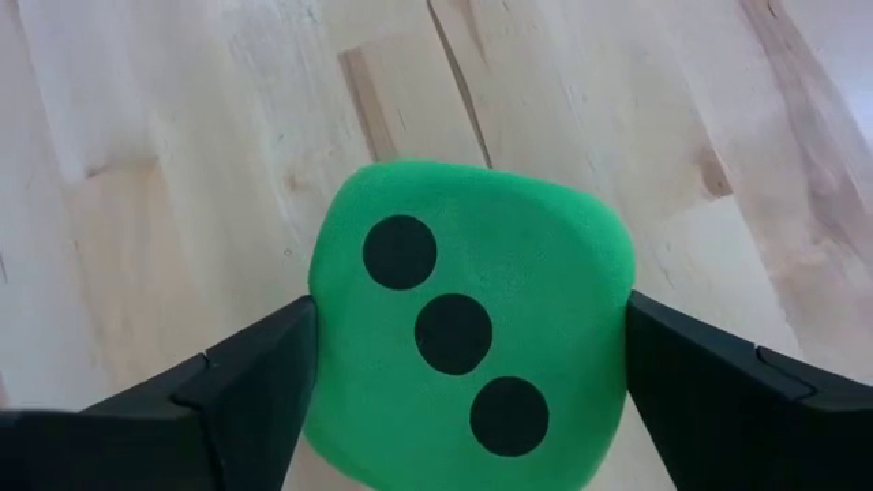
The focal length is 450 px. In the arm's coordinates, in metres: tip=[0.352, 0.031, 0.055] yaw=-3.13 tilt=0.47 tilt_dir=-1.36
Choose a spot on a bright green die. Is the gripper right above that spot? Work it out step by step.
Bright green die: pixel (471, 273)
Where the gripper would land: (477, 318)
Error right in the picture ≈ -0.002 m
Error up in the picture ≈ 0.011 m
Picture right, in the arm's axes = (cos(yaw), sin(yaw)) = (cos(-3.13), sin(-3.13)) = (-1.000, -0.012)
Picture up, in the arm's axes = (-sin(yaw), cos(yaw)) = (0.012, -1.000)
Move = error right * picture right + error up * picture up = -0.002 * (-1.000, -0.012) + 0.011 * (0.012, -1.000) = (0.002, -0.011) m
Goal = tip + move = (0.352, 0.031) + (0.002, -0.011) = (0.354, 0.020) m
Distance to move = sqrt(0.002^2 + (-0.011)^2) = 0.011 m
Lined up (within 0.02 m)? 0.011 < 0.02, so yes
